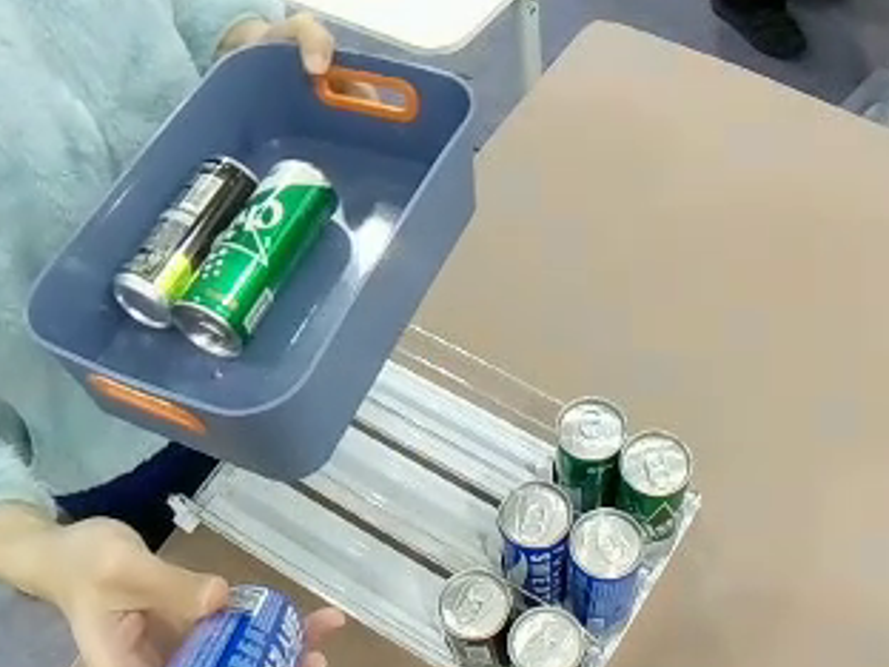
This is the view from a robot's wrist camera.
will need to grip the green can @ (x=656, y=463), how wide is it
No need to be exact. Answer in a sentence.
To fit around the green can @ (x=656, y=463), the fingers should spread 5 centimetres.

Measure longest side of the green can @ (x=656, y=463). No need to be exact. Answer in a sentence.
The estimate for the length of the green can @ (x=656, y=463) is 8 centimetres.

